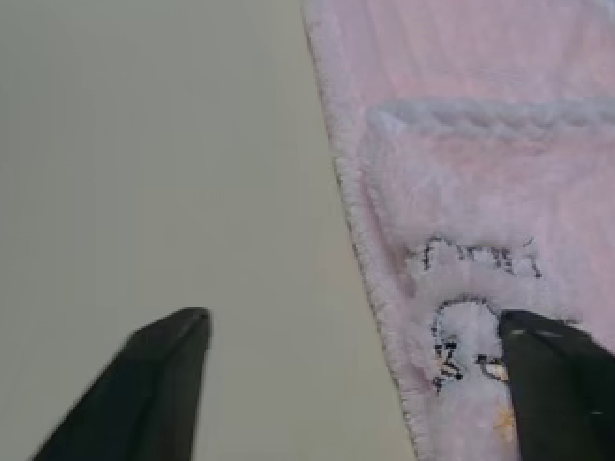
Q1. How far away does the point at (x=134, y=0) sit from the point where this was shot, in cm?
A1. 27.1 centimetres

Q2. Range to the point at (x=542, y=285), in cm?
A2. 18.2 centimetres

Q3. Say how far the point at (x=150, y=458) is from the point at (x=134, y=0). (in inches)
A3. 8.6 inches

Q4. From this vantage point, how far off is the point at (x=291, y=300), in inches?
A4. 7.5 inches

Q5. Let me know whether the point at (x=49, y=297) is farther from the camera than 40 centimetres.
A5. no

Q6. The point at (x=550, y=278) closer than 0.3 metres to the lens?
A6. yes

